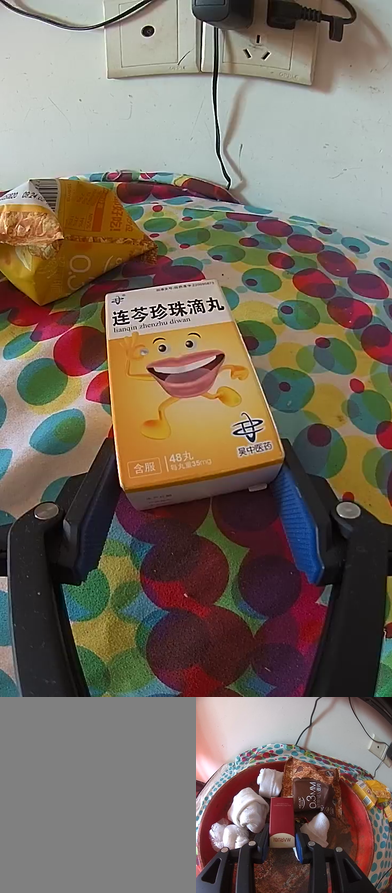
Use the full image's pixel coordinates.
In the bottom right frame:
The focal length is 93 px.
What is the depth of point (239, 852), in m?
0.061
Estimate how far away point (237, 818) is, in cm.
12.0
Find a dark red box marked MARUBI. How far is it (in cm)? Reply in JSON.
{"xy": [281, 819], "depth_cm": 10.2}
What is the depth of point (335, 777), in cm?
15.5
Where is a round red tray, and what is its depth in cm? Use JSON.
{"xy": [356, 802], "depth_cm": 15.8}
